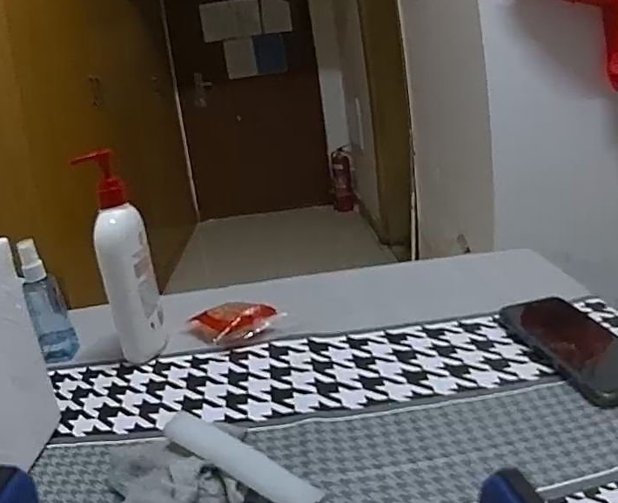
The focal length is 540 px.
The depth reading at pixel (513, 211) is 1.42 meters.
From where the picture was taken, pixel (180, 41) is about 3.66 meters away.
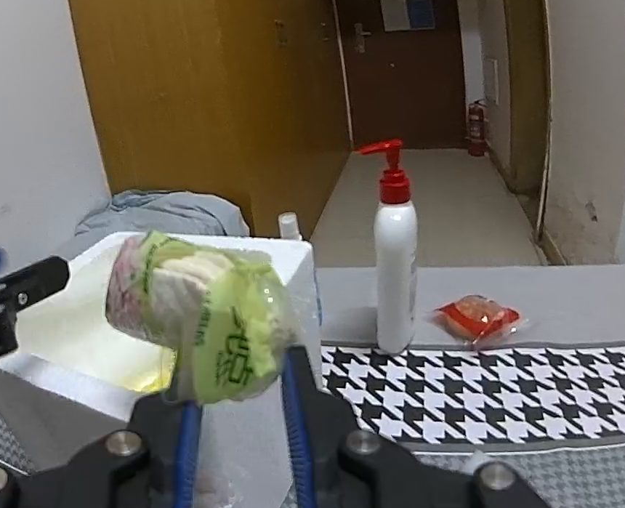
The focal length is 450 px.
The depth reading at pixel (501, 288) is 0.51 meters.
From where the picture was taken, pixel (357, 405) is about 0.37 meters away.
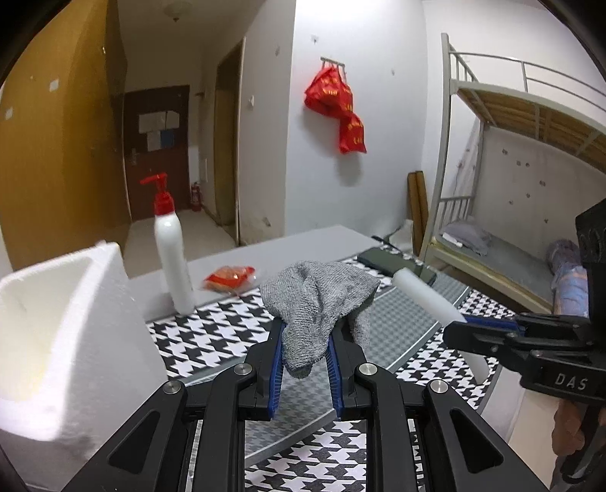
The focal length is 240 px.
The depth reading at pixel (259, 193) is 1.70 meters.
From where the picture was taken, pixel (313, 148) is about 1.38 meters away.
